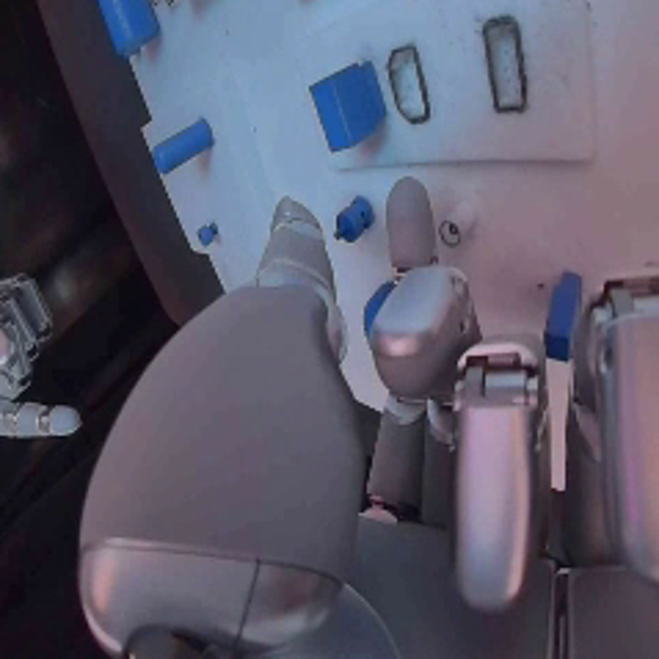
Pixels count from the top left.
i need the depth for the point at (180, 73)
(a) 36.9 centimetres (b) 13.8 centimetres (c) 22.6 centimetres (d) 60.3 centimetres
c
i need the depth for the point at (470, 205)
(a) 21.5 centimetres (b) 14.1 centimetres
b
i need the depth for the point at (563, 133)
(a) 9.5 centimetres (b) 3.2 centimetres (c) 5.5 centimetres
a
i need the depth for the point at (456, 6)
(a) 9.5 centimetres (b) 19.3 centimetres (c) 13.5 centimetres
a
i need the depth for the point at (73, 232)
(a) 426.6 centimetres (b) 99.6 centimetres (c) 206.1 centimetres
b
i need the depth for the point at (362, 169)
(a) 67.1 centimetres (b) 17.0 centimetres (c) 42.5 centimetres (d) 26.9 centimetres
b
